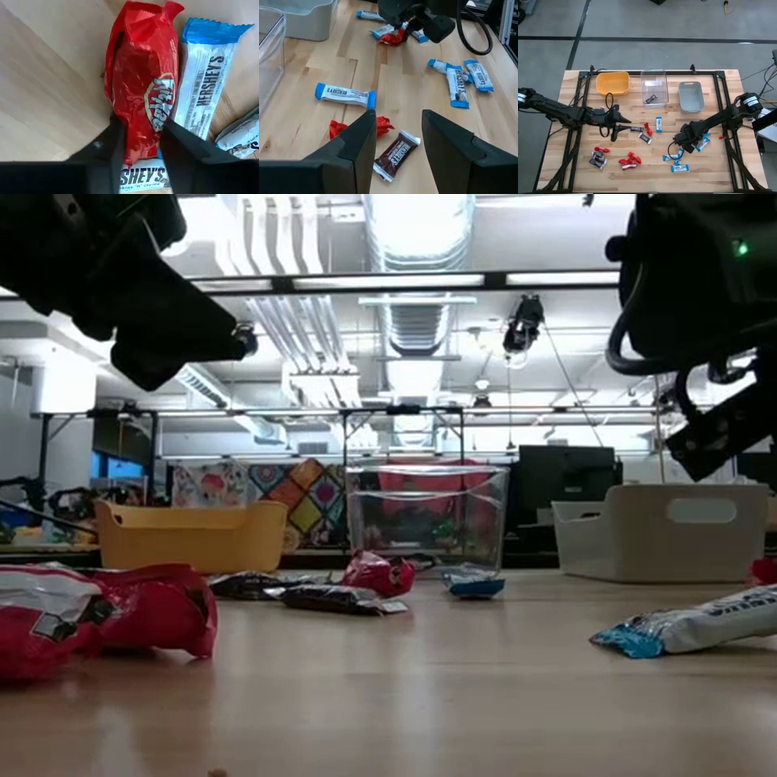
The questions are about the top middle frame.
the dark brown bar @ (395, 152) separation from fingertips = 0.17 m.
